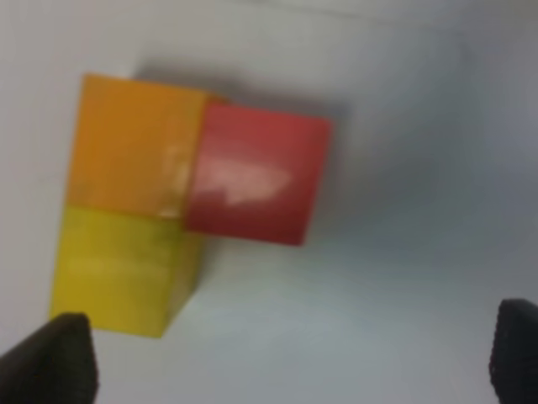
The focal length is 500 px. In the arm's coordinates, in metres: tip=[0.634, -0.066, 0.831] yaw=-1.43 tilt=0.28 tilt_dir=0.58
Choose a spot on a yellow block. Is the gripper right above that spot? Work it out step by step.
Yellow block: at (126, 268)
Spot straight below the gripper: (304, 253)
Gap right in the picture ~ -0.053 m
Gap up in the picture ~ 0.005 m, ignoring height (the point only appears below the landing spot because of the viewpoint)
Picture right, in the arm's axes = (cos(yaw), sin(yaw)) = (cos(-1.43), sin(-1.43)) = (0.140, -0.990)
Picture up, in the arm's axes = (-sin(yaw), cos(yaw)) = (0.990, 0.140)
Move = gap right * picture right + gap up * picture up = -0.053 * (0.140, -0.990) + 0.005 * (0.990, 0.140) = (-0.002, 0.053) m
Goal = tip + move = (0.634, -0.066) + (-0.002, 0.053) = (0.632, -0.013) m
Distance to move = sqrt((-0.002)**2 + 0.053**2) = 0.053 m
Lined up (within 0.02 m)? 0.053 >= 0.02, so no
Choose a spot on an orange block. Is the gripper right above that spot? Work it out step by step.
Orange block: at (139, 126)
Spot straight below the gripper: (304, 253)
Gap right in the picture ~ -0.048 m
Gap up in the picture ~ 0.049 m
Picture right, in the arm's axes = (cos(yaw), sin(yaw)) = (cos(-1.43), sin(-1.43)) = (0.140, -0.990)
Picture up, in the arm's axes = (-sin(yaw), cos(yaw)) = (0.990, 0.140)
Move = gap right * picture right + gap up * picture up = -0.048 * (0.140, -0.990) + 0.049 * (0.990, 0.140) = (0.042, 0.054) m
Goal = tip + move = (0.634, -0.066) + (0.042, 0.054) = (0.676, -0.012) m
Distance to move = sqrt(0.042**2 + 0.054**2) = 0.068 m
Lined up (within 0.02 m)? 0.068 >= 0.02, so no
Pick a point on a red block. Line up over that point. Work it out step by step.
Red block: at (258, 168)
Spot straight below the gripper: (304, 253)
Gap right in the picture ~ -0.012 m
Gap up in the picture ~ 0.037 m
Picture right, in the arm's axes = (cos(yaw), sin(yaw)) = (cos(-1.43), sin(-1.43)) = (0.140, -0.990)
Picture up, in the arm's axes = (-sin(yaw), cos(yaw)) = (0.990, 0.140)
Move = gap right * picture right + gap up * picture up = -0.012 * (0.140, -0.990) + 0.037 * (0.990, 0.140) = (0.035, 0.017) m
Goal = tip + move = (0.634, -0.066) + (0.035, 0.017) = (0.669, -0.049) m
Distance to move = sqrt(0.035**2 + 0.017**2) = 0.039 m
Lined up before the move (within 0.02 m)? 0.039 >= 0.02, so no
